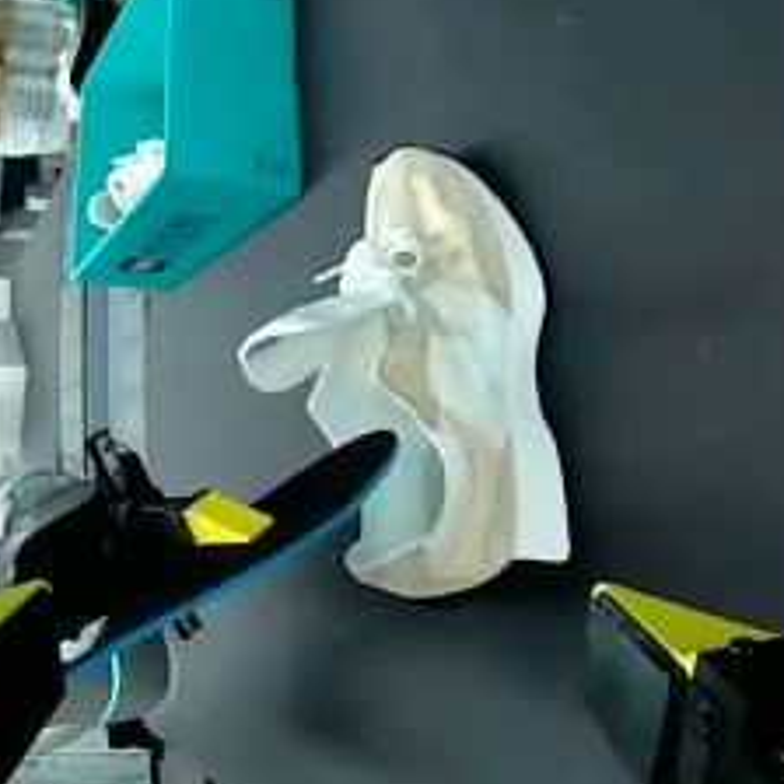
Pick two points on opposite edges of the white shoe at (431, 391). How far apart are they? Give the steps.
Physical size: about 20.5 cm
Edge pixels: (353, 246), (521, 558)
Apparent size = sqrt((521 - 353)^2 + (558 - 246)^2) = 354 px
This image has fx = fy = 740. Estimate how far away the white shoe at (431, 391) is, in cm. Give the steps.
Depth = focal length * physical size / apparent size = 740 * 20.5 / 354 = 42.9 cm
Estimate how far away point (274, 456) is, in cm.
70.7
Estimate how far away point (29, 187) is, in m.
3.395
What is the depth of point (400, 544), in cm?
38.1
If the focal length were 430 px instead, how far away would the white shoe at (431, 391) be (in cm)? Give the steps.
Depth = focal length * physical size / apparent size = 430 * 20.5 / 354 = 24.9 cm
